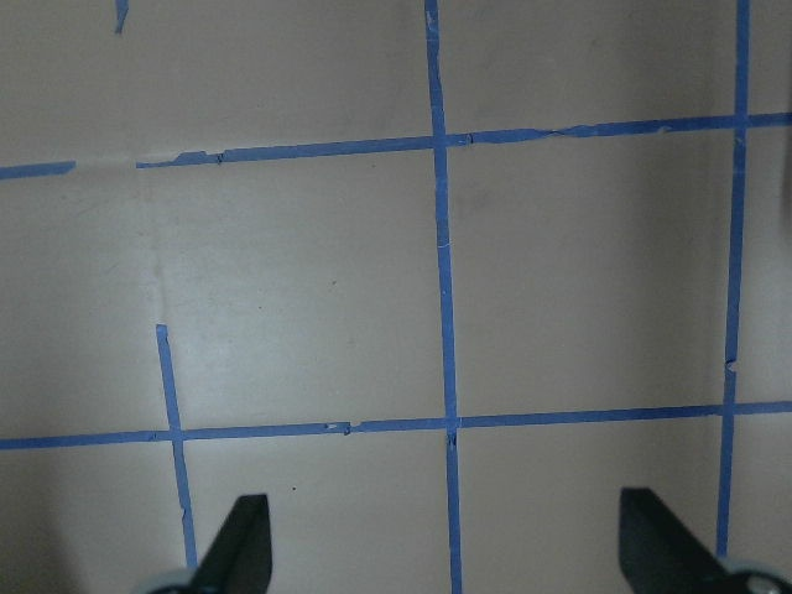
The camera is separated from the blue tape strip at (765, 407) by 49.4 cm.
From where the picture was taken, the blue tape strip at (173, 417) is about 51.3 cm away.
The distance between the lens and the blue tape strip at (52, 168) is 47.8 cm.
